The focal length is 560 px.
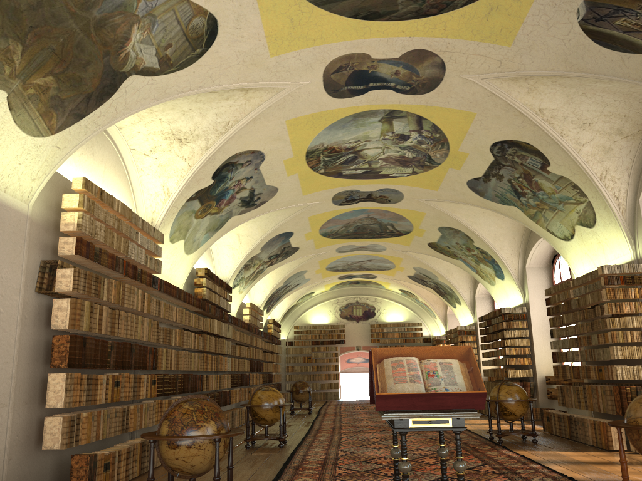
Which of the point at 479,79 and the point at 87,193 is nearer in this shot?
the point at 87,193

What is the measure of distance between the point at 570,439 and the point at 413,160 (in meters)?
8.11

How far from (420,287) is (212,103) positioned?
2537 centimetres

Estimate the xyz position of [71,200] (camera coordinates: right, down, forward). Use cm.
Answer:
(-390, -81, 868)

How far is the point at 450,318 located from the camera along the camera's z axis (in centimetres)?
3519

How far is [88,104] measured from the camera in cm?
830

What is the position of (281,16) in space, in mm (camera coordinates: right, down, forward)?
(-628, -3771, 8910)

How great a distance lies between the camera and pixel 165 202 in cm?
1263

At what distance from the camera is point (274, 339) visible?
105 feet

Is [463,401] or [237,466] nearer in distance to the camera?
[463,401]

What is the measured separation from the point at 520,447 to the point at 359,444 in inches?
141

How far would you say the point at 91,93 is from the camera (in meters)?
8.17

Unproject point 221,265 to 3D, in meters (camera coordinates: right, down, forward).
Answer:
(-3.64, 0.52, 20.34)

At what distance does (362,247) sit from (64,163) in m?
18.0

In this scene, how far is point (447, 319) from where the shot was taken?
1385 inches

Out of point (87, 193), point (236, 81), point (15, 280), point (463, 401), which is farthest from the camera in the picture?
point (236, 81)

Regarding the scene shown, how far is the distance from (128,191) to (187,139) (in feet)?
5.86

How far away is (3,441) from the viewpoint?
7.39 metres

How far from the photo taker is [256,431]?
55.8 ft

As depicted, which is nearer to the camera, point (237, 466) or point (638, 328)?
point (237, 466)

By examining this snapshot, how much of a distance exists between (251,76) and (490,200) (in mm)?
9018

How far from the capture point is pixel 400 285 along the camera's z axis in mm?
34736

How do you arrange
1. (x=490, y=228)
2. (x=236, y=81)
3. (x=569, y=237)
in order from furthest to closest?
(x=490, y=228), (x=569, y=237), (x=236, y=81)
